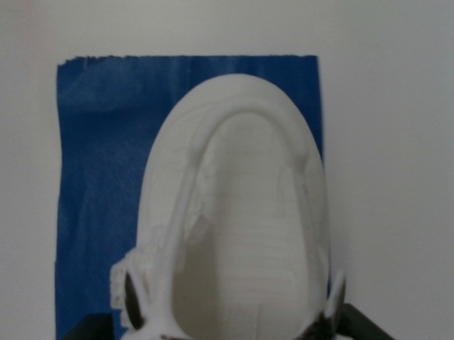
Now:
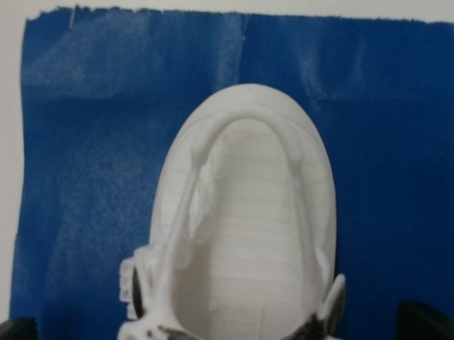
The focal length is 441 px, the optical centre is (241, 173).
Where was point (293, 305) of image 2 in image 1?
moved
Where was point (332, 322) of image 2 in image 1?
on the gripper
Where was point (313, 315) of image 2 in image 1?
moved
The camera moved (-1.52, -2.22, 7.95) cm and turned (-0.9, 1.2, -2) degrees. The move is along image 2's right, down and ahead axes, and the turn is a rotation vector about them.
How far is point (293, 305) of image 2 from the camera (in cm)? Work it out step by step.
In image 1: it moved, so can't triangulate
Depth by eye ≈ 10.5 cm
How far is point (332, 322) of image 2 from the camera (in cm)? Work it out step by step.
In image 1: it moves with the camera, so can't triangulate
Depth by eye ≈ 10.5 cm
